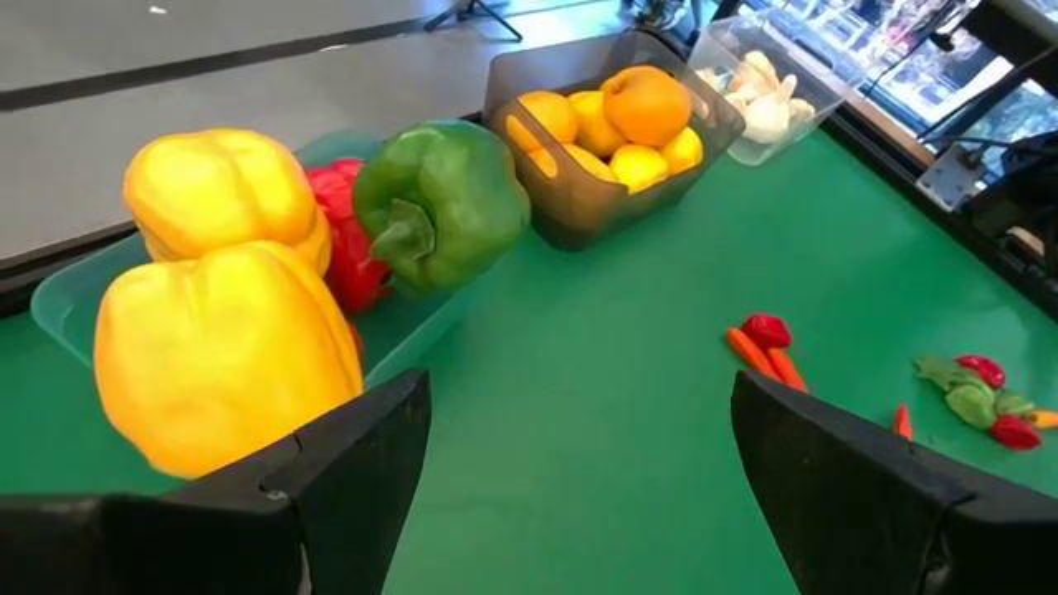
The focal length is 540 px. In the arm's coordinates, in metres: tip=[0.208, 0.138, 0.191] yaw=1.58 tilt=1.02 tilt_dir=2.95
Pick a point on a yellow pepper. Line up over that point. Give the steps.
Yellow pepper: pixel (225, 352)
Going straight down, the gripper lands at: (434, 572)
Gap right in the image ≈ -0.087 m
Gap up in the image ≈ 0.035 m
Image right, in the arm's axes = (cos(yaw), sin(yaw)) = (cos(1.58), sin(1.58)) = (-0.009, 1.000)
Image up, in the arm's axes = (-sin(yaw), cos(yaw)) = (-1.000, -0.009)
Move = gap right × image right + gap up × image up = -0.087 × (-0.009, 1.000) + 0.035 × (-1.000, -0.009) = (-0.034, -0.087) m
Target = tip + move = (0.208, 0.138) + (-0.034, -0.087) = (0.174, 0.051) m
Distance to move = √((-0.034)² + (-0.087)²) = 0.093 m
Lined up already (within 0.02 m)? 0.093 ≥ 0.02, so no
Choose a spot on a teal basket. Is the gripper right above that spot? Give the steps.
Teal basket: pixel (63, 311)
Going straight down, the gripper lands at: (434, 572)
Gap right in the image ≈ -0.169 m
Gap up in the image ≈ 0.077 m
Image right, in the arm's axes = (cos(yaw), sin(yaw)) = (cos(1.58), sin(1.58)) = (-0.009, 1.000)
Image up, in the arm's axes = (-sin(yaw), cos(yaw)) = (-1.000, -0.009)
Move = gap right × image right + gap up × image up = -0.169 × (-0.009, 1.000) + 0.077 × (-1.000, -0.009) = (-0.075, -0.170) m
Target = tip + move = (0.208, 0.138) + (-0.075, -0.170) = (0.133, -0.032) m
Distance to move = √((-0.075)² + (-0.170)²) = 0.186 m
Lined up (within 0.02 m)? 0.186 ≥ 0.02, so no
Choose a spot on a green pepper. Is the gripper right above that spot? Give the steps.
Green pepper: pixel (442, 200)
Going straight down, the gripper lands at: (434, 572)
Gap right in the image ≈ -0.029 m
Gap up in the image ≈ 0.121 m
Image right, in the arm's axes = (cos(yaw), sin(yaw)) = (cos(1.58), sin(1.58)) = (-0.009, 1.000)
Image up, in the arm's axes = (-sin(yaw), cos(yaw)) = (-1.000, -0.009)
Move = gap right × image right + gap up × image up = -0.029 × (-0.009, 1.000) + 0.121 × (-1.000, -0.009) = (-0.121, -0.030) m
Target = tip + move = (0.208, 0.138) + (-0.121, -0.030) = (0.087, 0.108) m
Distance to move = √((-0.121)² + (-0.030)²) = 0.125 m
Lined up (within 0.02 m)? 0.125 ≥ 0.02, so no
